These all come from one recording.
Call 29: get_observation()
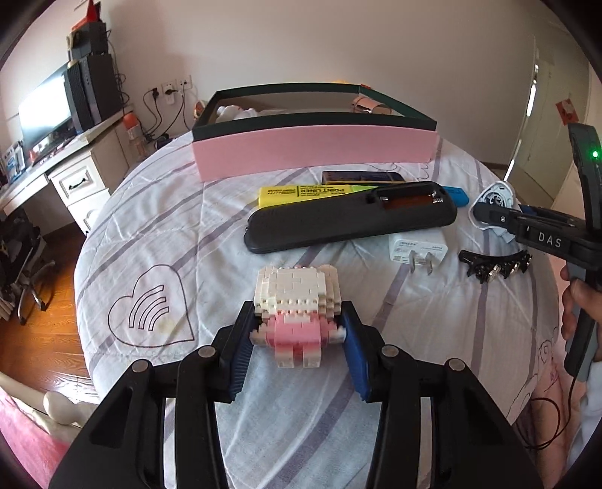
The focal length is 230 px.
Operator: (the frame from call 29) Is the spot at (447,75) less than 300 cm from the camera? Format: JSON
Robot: {"result": true}
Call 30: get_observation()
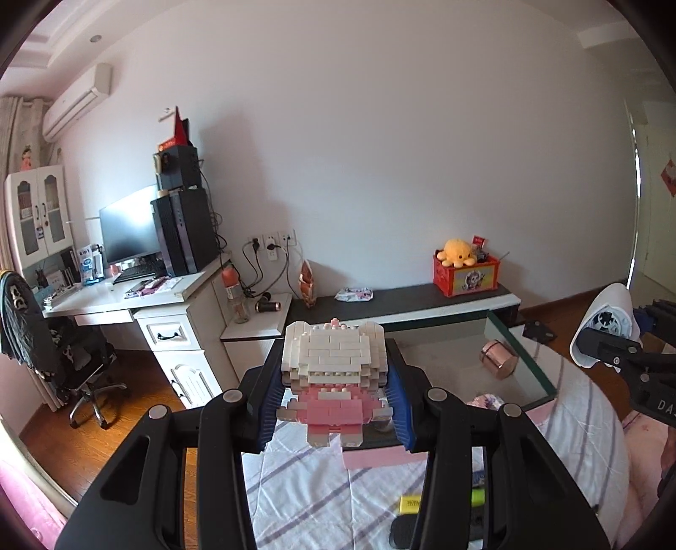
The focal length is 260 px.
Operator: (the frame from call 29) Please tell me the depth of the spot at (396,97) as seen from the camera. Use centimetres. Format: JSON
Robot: {"result_cm": 124.5}
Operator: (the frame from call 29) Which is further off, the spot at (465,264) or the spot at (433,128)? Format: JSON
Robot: {"result": "spot at (433,128)"}
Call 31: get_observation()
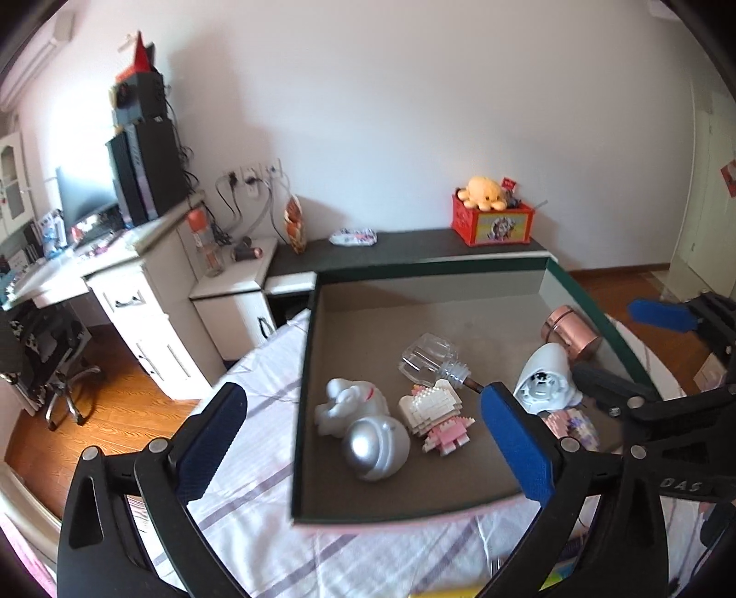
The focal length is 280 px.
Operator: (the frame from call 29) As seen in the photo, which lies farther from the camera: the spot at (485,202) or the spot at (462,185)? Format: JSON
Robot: {"result": "spot at (462,185)"}
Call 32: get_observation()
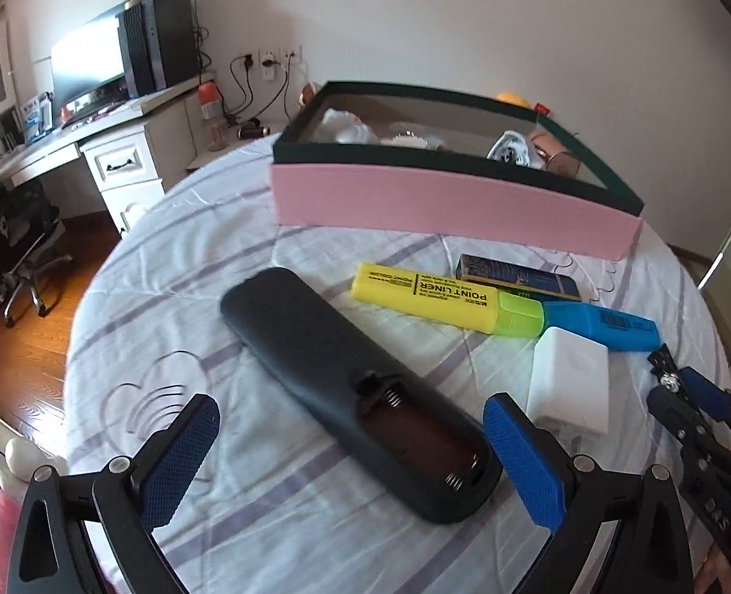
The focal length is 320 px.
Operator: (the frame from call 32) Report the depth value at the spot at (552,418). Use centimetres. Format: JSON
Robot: {"result_cm": 10.5}
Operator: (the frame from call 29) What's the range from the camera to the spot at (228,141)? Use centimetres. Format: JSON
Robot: {"result_cm": 19.7}
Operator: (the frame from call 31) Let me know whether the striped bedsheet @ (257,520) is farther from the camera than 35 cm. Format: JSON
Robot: {"result": false}
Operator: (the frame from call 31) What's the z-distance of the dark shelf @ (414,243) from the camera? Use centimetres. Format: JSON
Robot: {"result_cm": 114.0}
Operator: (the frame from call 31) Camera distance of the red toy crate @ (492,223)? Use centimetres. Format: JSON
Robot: {"result_cm": 104.2}
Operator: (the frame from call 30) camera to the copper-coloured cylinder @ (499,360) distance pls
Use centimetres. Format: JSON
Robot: {"result_cm": 32.1}
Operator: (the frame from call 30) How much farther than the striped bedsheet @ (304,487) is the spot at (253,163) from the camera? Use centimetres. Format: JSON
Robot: {"result_cm": 96.5}
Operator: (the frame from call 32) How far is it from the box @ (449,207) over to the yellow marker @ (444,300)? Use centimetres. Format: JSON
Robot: {"result_cm": 7.4}
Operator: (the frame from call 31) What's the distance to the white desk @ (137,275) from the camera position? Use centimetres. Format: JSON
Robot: {"result_cm": 65.2}
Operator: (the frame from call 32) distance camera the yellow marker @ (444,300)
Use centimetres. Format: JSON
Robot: {"result_cm": 15.4}
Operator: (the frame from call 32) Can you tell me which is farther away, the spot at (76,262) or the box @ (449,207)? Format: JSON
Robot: {"result": "spot at (76,262)"}
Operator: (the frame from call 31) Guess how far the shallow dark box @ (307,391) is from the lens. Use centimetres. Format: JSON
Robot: {"result_cm": 18.0}
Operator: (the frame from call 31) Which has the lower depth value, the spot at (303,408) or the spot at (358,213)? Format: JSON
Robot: {"result": "spot at (303,408)"}
